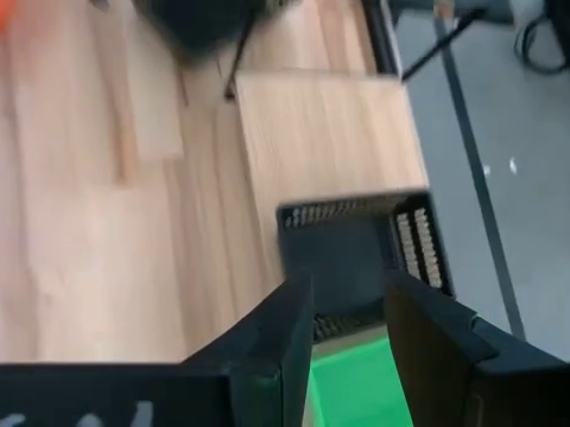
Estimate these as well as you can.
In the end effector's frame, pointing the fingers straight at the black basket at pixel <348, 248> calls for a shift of 20 millimeters to the right and 112 millimeters down.
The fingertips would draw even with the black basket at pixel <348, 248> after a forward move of 257 millimeters.
